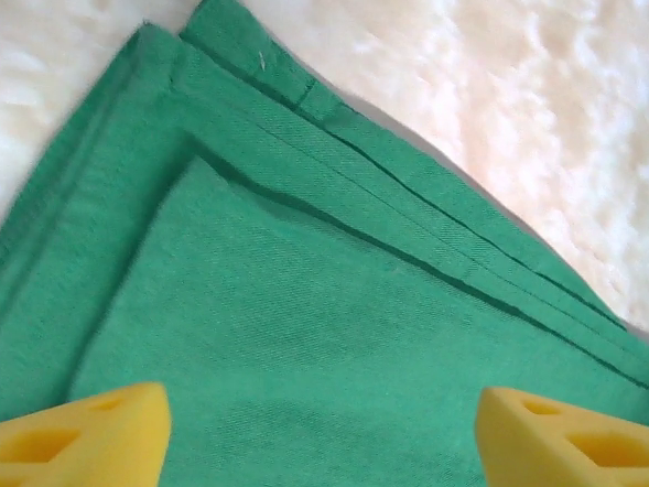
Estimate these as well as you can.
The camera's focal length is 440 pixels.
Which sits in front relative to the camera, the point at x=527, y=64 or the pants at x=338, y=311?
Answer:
pants at x=338, y=311
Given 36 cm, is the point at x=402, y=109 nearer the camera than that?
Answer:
Yes
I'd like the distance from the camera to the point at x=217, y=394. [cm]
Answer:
23.0
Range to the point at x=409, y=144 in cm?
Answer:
26.0
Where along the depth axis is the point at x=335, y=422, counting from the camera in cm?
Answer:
26.6
